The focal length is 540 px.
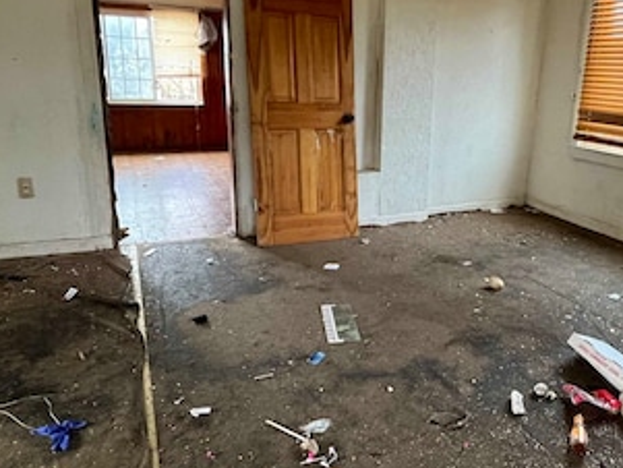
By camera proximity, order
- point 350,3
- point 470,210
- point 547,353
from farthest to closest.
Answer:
point 470,210 > point 350,3 > point 547,353

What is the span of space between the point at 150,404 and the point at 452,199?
3257 millimetres

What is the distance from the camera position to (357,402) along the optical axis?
7.03ft

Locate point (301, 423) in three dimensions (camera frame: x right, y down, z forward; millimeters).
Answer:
(-12, 695, 2048)

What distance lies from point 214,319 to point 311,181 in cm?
151

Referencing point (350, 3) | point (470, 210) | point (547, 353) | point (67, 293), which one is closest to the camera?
point (547, 353)

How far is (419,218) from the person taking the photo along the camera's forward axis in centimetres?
451

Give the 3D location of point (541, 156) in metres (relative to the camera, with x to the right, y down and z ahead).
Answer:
(2.17, -0.73, 4.66)

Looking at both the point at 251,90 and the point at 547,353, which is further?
the point at 251,90

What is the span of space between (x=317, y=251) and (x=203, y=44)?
5205 mm

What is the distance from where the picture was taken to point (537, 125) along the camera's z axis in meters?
4.68

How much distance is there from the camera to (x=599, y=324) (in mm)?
2646

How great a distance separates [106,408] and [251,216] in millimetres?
2084

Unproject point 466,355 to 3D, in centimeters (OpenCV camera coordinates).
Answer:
(74, 56, 243)

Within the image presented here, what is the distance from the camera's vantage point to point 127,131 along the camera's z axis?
8.09m

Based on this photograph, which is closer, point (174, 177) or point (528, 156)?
point (528, 156)

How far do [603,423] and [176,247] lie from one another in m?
2.96

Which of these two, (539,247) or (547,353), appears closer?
(547,353)

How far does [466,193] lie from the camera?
4733 mm

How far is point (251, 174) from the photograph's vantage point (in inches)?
159

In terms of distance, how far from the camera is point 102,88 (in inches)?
145

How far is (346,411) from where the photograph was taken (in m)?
2.10

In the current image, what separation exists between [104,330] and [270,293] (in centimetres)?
84
